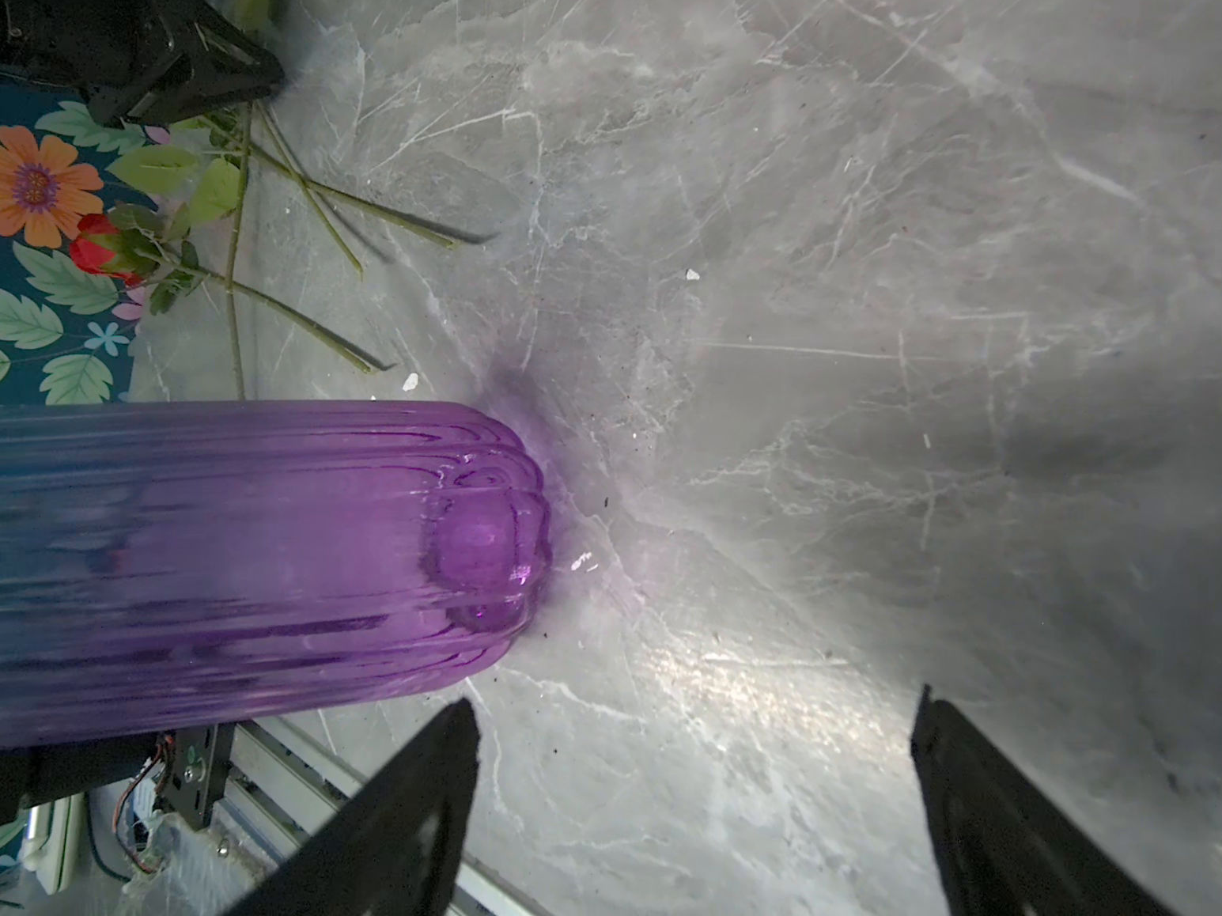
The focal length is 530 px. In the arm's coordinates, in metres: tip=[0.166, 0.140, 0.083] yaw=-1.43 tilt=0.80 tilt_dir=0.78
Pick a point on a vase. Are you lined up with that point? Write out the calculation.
Vase: at (381, 518)
Spot straight below the gripper: (820, 646)
Offset right in the picture ~ -0.125 m
Offset up in the picture ~ 0.035 m
Picture right, in the arm's axes = (cos(yaw), sin(yaw)) = (cos(-1.43), sin(-1.43)) = (0.140, -0.990)
Picture up, in the arm's axes = (-sin(yaw), cos(yaw)) = (0.990, 0.140)
Move = offset right * picture right + offset up * picture up = -0.125 * (0.140, -0.990) + 0.035 * (0.990, 0.140) = (0.017, 0.129) m
New position = tip + move = (0.166, 0.140) + (0.017, 0.129) = (0.183, 0.269) m
Length of the move = sqrt(0.017**2 + 0.129**2) = 0.130 m
Lined up (within 0.02 m)? 0.130 >= 0.02, so no
